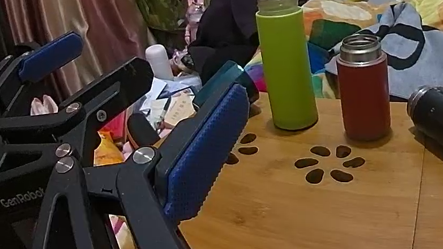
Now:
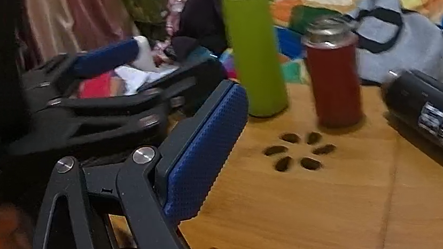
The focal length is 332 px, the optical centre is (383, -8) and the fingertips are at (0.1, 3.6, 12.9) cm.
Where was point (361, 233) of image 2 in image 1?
[390, 240]
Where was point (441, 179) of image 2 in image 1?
out of view
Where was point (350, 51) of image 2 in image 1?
[381, 69]
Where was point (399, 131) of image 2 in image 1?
[426, 145]
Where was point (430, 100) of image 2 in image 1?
out of view
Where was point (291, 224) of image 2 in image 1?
[323, 232]
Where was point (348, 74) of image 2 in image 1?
[378, 91]
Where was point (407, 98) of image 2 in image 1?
[435, 114]
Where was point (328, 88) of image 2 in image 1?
[358, 104]
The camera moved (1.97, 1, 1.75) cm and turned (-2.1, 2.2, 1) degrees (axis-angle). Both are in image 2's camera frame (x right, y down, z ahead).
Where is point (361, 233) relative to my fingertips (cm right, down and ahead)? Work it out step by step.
In image 1: (390, 240)
Lens distortion: too large to triangulate
Depth by eye: about 21.9 cm
Right of the camera: about -1.8 cm
Down from the camera: about 19.8 cm
Offset = (right, down, depth) - fingertips = (-1.8, 19.8, 21.9) - (0.1, 3.6, 12.9) = (-1.9, 16.2, 9.0) cm
Would closing now pinch that exact spot? no
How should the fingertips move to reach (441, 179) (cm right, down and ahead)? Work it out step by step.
In image 1: out of view, so can't triangulate
Depth by eye: about 27.9 cm
Right of the camera: about 5.6 cm
Down from the camera: about 18.1 cm
Offset = (right, down, depth) - fingertips = (5.6, 18.1, 27.9) - (0.1, 3.6, 12.9) = (5.5, 14.5, 15.0) cm
Would closing now pinch that exact spot? no
